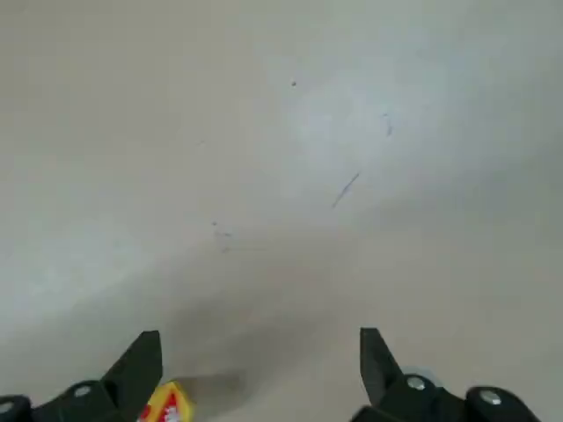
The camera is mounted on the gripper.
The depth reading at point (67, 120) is 33 cm.
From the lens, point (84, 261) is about 34 cm away.
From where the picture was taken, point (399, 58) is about 31 cm away.
